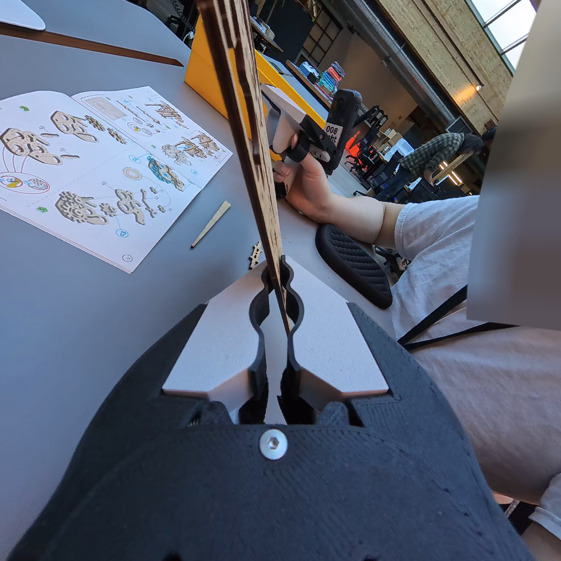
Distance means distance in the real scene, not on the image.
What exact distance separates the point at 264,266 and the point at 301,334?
0.051 meters

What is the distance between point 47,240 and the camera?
0.481 ft

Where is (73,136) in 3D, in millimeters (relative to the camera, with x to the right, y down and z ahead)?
(-172, -120, 196)

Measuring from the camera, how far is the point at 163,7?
128.66 inches

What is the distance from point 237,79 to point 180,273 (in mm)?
348

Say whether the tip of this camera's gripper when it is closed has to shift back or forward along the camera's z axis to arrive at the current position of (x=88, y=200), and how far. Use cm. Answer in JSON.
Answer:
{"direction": "forward", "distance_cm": 2.5}

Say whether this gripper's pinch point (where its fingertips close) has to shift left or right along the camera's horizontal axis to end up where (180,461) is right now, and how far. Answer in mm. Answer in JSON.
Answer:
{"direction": "left", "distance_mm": 20}

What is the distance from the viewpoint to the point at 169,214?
21.9cm

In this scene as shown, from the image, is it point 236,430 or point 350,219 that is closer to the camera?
point 236,430

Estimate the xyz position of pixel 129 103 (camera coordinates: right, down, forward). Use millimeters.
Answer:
(-183, -214, 284)

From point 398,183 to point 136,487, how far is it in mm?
3772

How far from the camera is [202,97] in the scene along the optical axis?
44.8 centimetres

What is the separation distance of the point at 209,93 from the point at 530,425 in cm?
66.4

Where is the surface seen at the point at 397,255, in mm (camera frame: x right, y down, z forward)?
(1392, -298, 2808)

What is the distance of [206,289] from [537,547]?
35.6 cm

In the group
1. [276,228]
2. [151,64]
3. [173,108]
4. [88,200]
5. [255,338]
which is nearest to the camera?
[255,338]

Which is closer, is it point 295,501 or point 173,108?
point 295,501

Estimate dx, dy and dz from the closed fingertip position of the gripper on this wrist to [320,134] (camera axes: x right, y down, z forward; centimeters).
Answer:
(5.6, -18.9, 17.5)

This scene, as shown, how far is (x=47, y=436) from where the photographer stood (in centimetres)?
10.3

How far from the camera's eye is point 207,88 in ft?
1.432

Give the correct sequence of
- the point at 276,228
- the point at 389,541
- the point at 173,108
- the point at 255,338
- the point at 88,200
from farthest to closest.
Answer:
the point at 173,108, the point at 88,200, the point at 276,228, the point at 255,338, the point at 389,541

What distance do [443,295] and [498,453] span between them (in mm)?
195

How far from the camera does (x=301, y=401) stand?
193 mm

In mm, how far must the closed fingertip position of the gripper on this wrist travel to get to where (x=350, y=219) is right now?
366

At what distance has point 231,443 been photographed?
0.165 feet

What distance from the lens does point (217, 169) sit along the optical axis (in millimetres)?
324

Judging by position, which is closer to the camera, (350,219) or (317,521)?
(317,521)
